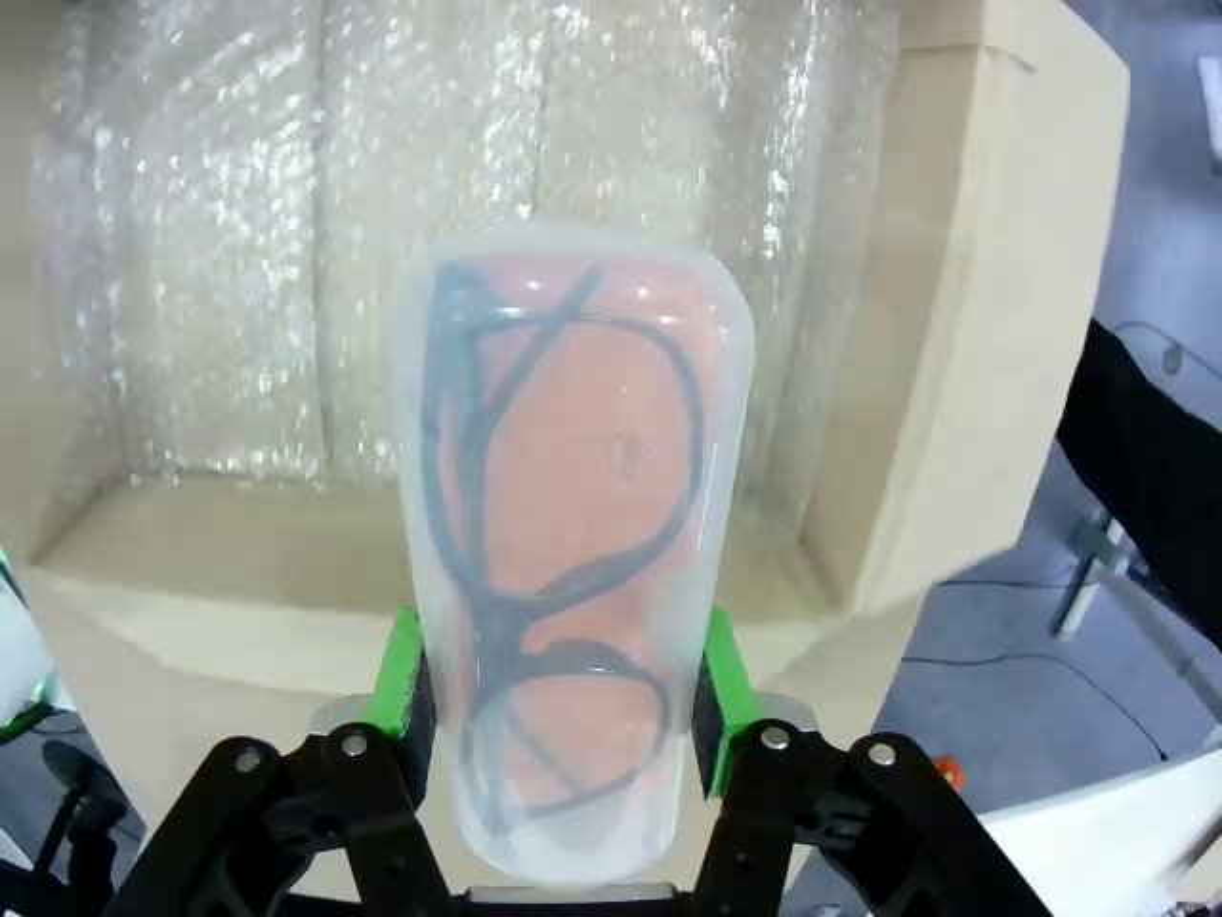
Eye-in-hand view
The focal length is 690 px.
Prompt: what depth is the case at
No need to be exact.
Response: roughly 12 cm

Prompt: For a two-finger grasp, how wide is the case? No need to be exact.
Response: roughly 6 cm

